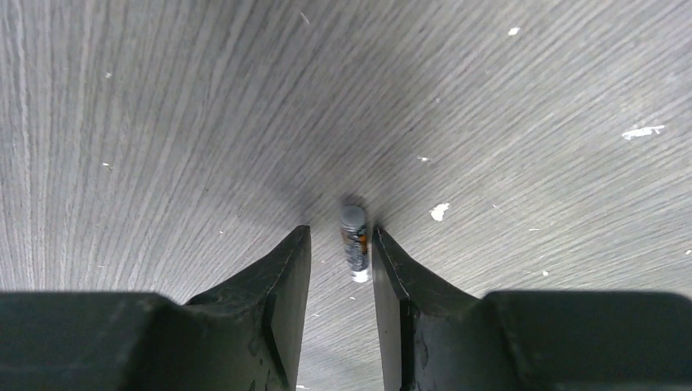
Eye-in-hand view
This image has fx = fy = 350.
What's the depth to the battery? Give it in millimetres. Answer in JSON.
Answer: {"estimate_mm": 136}
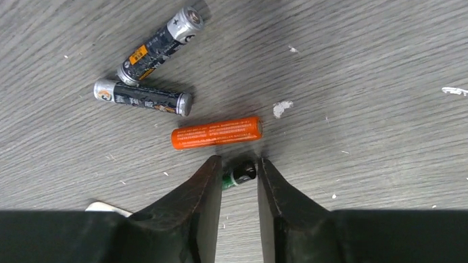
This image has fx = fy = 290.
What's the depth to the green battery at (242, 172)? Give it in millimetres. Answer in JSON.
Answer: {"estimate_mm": 151}
